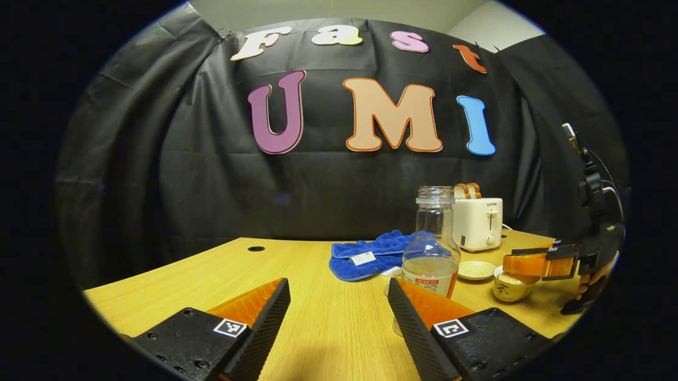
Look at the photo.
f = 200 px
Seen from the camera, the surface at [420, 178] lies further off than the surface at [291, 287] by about 31.6 centimetres.
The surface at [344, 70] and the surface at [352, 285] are 76.4 centimetres apart.
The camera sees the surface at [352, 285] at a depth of 29.6 centimetres.
